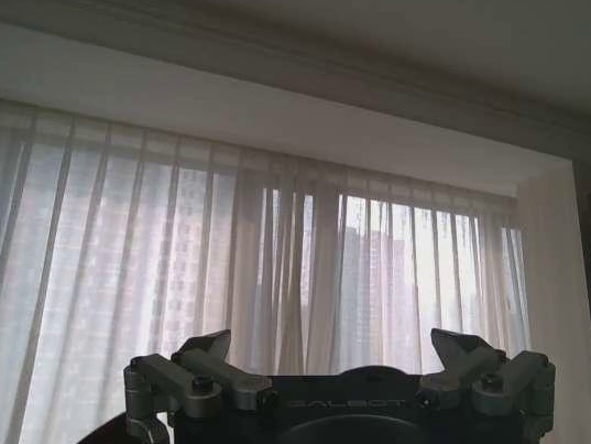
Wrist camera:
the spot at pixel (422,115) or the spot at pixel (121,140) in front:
the spot at pixel (422,115)
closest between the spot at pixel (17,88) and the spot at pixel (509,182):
the spot at pixel (17,88)
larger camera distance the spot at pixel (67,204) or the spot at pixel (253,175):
the spot at pixel (253,175)
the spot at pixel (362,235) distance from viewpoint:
2.88 meters
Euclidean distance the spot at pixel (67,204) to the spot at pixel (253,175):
1.04 meters
